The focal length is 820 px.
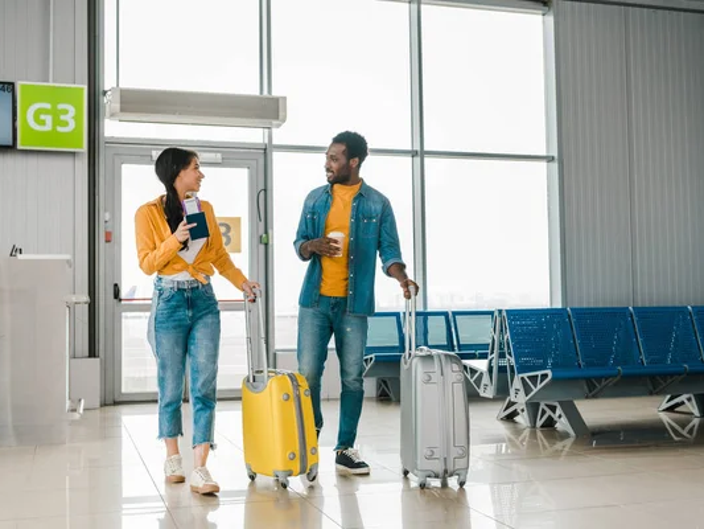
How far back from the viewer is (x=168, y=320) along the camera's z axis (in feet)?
11.3

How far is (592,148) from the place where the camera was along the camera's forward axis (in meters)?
8.75

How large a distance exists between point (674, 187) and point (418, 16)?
11.2 feet

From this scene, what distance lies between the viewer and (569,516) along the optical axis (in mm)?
3080

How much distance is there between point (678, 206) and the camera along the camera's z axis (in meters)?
9.07

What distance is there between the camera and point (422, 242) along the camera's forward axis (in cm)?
816

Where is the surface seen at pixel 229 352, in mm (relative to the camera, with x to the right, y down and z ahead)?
(-1132, 809, 7529)

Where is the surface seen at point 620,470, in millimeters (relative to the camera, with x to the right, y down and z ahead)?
(1307, 1001, 4023)

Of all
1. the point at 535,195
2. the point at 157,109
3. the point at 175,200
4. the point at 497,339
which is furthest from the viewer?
the point at 535,195

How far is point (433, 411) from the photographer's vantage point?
11.5 feet

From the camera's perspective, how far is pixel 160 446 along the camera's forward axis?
15.7 ft

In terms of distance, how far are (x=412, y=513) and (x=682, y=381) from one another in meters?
3.05

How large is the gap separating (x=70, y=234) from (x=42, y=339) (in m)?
2.21

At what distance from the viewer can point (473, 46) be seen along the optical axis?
338 inches

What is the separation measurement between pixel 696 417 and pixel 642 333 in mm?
941

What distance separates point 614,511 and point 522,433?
218 centimetres

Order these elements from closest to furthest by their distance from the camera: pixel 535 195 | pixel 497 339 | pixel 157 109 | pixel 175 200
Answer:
pixel 175 200 < pixel 497 339 < pixel 157 109 < pixel 535 195

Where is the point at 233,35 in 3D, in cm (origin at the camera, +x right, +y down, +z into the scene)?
(-113, -218, 778)

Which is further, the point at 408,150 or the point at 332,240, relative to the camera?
the point at 408,150

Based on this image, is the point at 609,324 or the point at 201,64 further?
the point at 201,64

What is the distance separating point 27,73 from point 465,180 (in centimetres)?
430

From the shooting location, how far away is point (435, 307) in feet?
27.0

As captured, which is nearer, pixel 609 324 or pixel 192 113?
pixel 609 324
